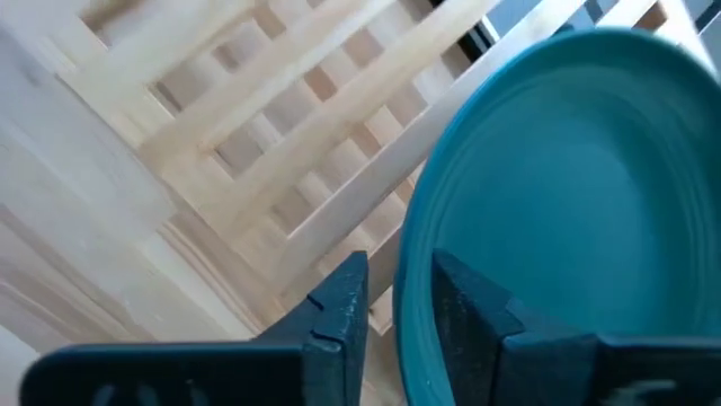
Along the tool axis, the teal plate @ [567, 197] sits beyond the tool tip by 2.5 inches.
